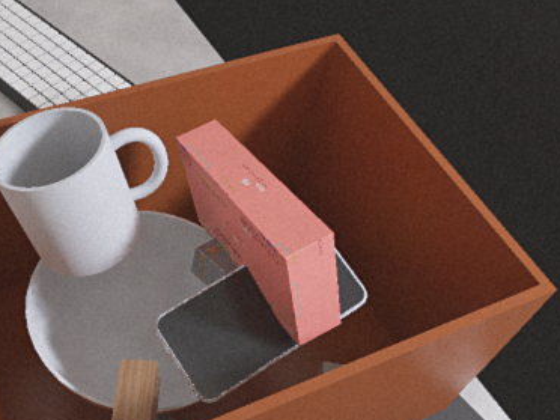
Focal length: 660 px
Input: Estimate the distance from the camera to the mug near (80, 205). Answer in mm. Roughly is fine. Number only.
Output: 444
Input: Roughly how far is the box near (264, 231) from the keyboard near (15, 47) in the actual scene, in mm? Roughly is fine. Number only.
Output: 594
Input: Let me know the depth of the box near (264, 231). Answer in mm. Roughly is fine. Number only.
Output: 441
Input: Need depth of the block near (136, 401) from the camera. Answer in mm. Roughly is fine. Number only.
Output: 454
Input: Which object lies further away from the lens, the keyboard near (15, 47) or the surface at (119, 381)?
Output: keyboard near (15, 47)
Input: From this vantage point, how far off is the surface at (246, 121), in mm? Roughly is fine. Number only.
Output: 645
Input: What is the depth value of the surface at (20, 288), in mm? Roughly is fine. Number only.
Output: 656
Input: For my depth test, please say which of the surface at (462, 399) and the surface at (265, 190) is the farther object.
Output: surface at (462, 399)
